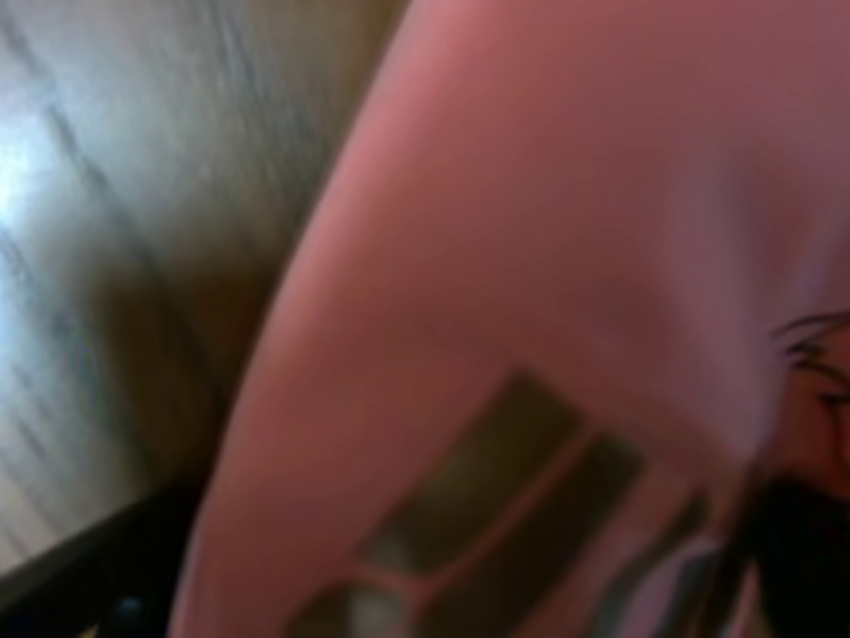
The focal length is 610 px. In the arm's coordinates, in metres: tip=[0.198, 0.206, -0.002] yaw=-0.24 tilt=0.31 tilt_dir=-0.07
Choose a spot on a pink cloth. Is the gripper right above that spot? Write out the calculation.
Pink cloth: at (606, 243)
Going straight down, the gripper lands at: (455, 516)
Offset right in the picture ≈ 0.018 m
Offset up in the picture ≈ 0.045 m
Picture right, in the arm's axes = (cos(yaw), sin(yaw)) = (cos(-0.24), sin(-0.24)) = (0.971, -0.238)
Picture up, in the arm's axes = (-sin(yaw), cos(yaw)) = (0.238, 0.971)
Move = offset right × picture right + offset up × picture up = 0.018 × (0.971, -0.238) + 0.045 × (0.238, 0.971) = (0.028, 0.039) m
Target = tip + move = (0.198, 0.206) + (0.028, 0.039) = (0.226, 0.245) m
Length of the move = √(0.028² + 0.039²) = 0.048 m
Lined up (within 0.02 m)? 0.048 ≥ 0.02, so no
